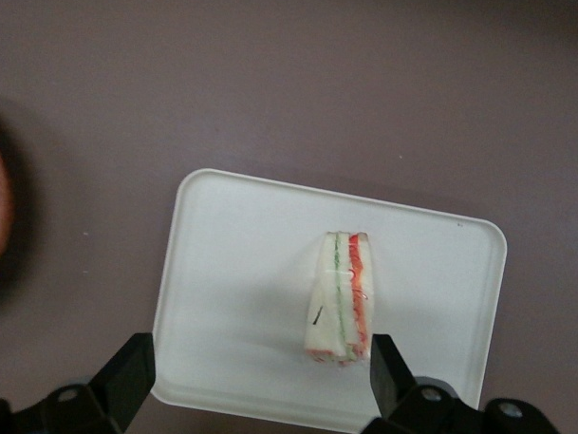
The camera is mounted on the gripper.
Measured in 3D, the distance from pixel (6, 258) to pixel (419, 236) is 18 inches.
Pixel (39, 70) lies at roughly 16 inches from the camera.
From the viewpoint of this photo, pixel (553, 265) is 17 inches away.
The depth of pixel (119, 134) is 16 inches.
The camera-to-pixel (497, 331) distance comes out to 17 inches.
